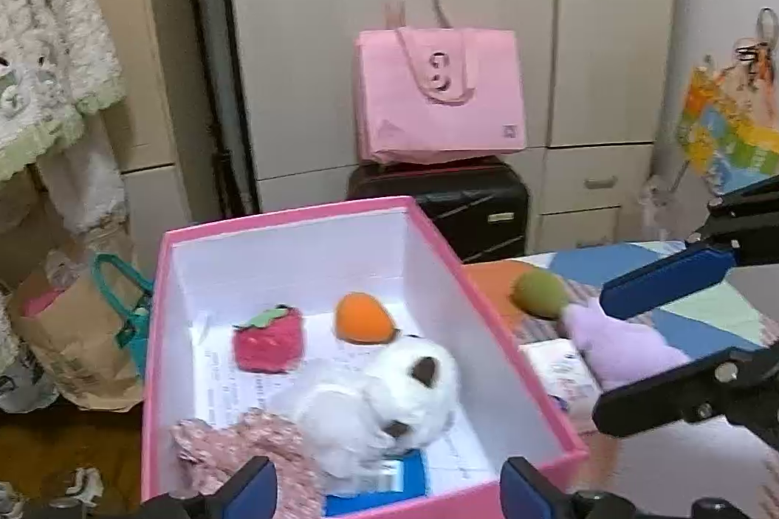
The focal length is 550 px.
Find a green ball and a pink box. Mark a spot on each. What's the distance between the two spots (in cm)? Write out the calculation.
Green ball: pixel (538, 291), depth ~ 47.8 cm
Pink box: pixel (222, 271), depth ~ 44.1 cm
Gap across the image ~ 27.1 cm
Depth gap = 47.8 - 44.1 = 3.7 cm
Total distance = sqrt(gap across the image**2 + depth gap**2) = sqrt(27.1**2 + 3.7**2) = 27.4 cm
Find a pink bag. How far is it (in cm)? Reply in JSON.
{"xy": [436, 94], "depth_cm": 96.7}
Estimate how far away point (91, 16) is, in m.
0.795
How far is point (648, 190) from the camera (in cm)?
130.6
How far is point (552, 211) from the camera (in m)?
1.336
